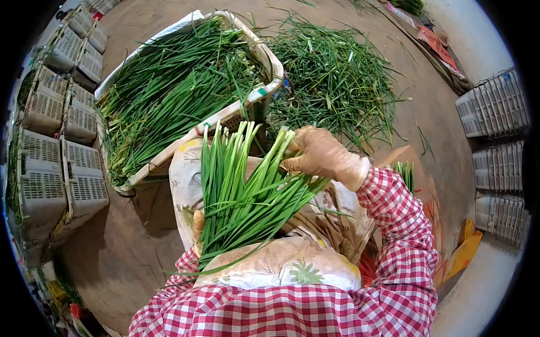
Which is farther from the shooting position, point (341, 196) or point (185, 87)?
point (185, 87)

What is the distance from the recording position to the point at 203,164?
0.333 m

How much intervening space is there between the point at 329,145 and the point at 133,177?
0.540 m

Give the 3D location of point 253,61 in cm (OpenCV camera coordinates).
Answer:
(-5.4, -36.6, 51.4)

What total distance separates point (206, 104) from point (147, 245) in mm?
841

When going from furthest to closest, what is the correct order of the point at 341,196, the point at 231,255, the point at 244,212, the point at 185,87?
the point at 185,87 → the point at 341,196 → the point at 244,212 → the point at 231,255

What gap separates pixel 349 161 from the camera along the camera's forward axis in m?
0.231

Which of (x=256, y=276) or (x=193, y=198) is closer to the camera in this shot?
(x=256, y=276)

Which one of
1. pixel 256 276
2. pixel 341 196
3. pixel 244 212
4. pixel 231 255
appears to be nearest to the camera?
pixel 256 276

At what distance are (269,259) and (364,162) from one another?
20.2 cm

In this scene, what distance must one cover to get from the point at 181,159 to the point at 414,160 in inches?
31.60

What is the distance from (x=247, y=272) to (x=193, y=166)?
246 millimetres

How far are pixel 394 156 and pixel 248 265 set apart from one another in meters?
0.656

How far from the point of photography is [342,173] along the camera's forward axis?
0.232 meters

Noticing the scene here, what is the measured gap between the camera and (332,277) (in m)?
0.203

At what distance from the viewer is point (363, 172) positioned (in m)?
0.222

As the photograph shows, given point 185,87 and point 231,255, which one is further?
point 185,87

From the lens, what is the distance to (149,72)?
444 millimetres

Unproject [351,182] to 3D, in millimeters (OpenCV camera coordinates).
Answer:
(116, 20, 231)

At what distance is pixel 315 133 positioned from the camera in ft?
0.866

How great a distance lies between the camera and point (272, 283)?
19.2 centimetres

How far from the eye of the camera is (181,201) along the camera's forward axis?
34.7 centimetres

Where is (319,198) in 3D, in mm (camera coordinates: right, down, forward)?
(137, 81, 466)
